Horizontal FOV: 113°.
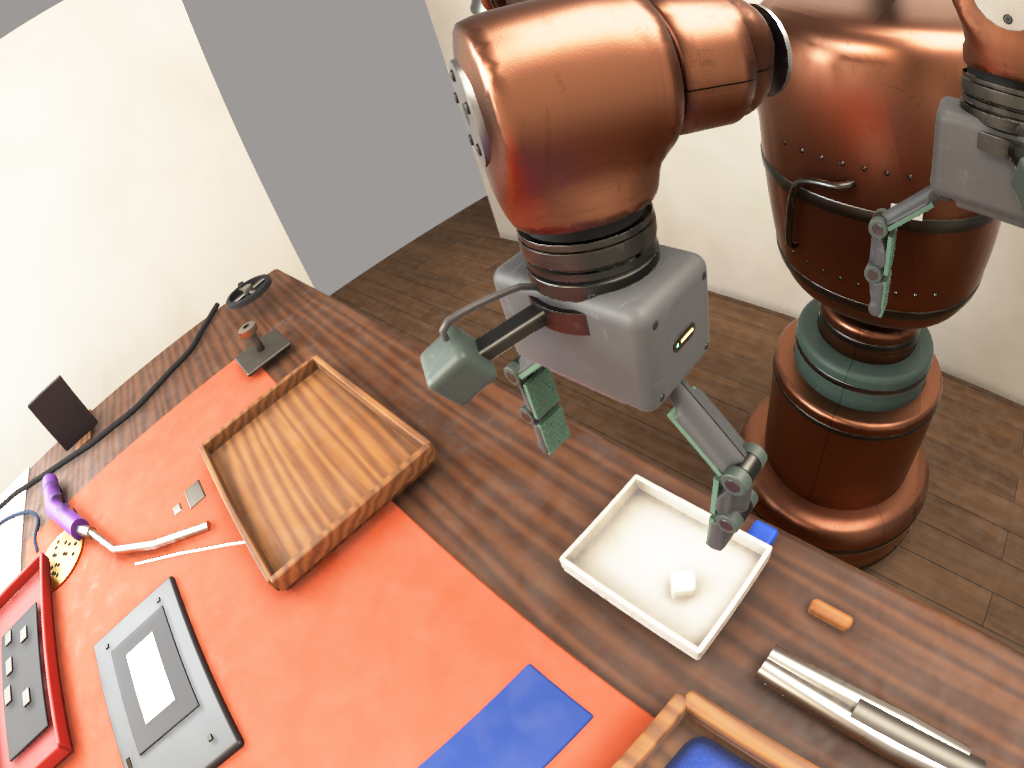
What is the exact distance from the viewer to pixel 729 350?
167.7cm

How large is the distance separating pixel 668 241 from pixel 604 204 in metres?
1.916

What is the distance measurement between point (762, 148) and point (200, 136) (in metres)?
1.549

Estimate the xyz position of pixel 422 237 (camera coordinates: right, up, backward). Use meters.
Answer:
(-0.548, 0.896, -3.069)

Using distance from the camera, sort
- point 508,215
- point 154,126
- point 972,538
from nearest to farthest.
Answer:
point 508,215, point 972,538, point 154,126

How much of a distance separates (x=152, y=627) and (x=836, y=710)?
767 mm

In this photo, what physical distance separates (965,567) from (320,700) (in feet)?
4.592

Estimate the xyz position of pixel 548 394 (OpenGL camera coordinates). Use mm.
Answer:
(26, -7, -370)

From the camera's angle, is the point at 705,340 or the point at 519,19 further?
the point at 705,340

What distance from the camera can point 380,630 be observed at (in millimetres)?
482

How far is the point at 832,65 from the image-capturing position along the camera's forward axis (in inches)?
16.88

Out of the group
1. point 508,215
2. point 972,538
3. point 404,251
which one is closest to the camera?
point 508,215

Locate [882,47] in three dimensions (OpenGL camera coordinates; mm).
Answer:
(395, 359, -373)

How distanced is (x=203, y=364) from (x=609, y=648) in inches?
41.54

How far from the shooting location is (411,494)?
61.8 cm

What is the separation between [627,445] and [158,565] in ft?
4.077

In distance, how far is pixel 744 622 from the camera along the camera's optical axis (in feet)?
1.311

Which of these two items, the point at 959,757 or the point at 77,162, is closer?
the point at 959,757

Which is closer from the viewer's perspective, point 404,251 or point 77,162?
point 77,162

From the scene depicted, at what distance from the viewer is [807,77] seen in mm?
467

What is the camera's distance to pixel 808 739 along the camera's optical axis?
0.303 metres

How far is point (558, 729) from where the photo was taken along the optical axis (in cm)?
36.9

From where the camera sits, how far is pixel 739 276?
5.880 ft
